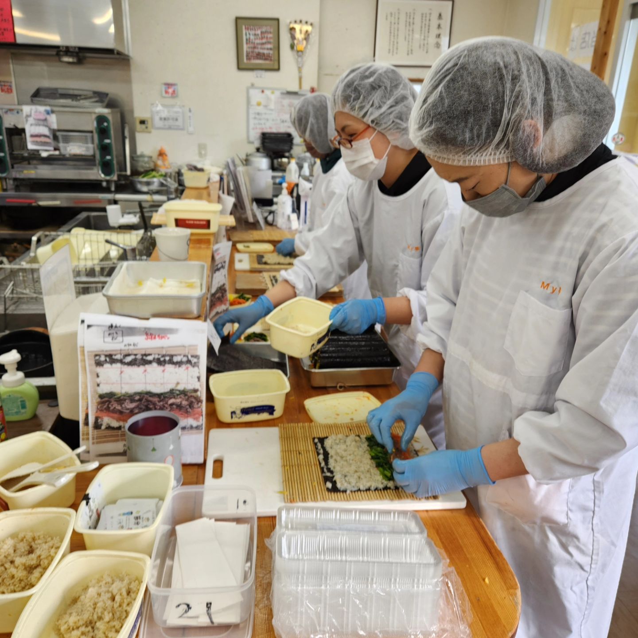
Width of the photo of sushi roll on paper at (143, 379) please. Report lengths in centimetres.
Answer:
about 20.2 cm
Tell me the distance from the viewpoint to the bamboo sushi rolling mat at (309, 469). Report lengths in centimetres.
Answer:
about 136.4 cm
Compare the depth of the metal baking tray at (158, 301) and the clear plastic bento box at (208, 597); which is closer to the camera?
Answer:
the clear plastic bento box
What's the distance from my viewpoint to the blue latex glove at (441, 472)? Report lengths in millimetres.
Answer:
about 1309 mm
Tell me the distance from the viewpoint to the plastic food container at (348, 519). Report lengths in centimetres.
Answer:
about 119.7 cm
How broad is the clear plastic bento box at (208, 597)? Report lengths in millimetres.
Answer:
about 147 mm
